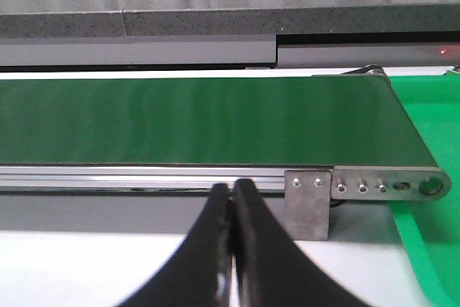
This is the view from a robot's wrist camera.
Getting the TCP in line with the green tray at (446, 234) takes 165 mm right and 136 mm down.
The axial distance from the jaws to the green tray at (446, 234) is 163 mm.
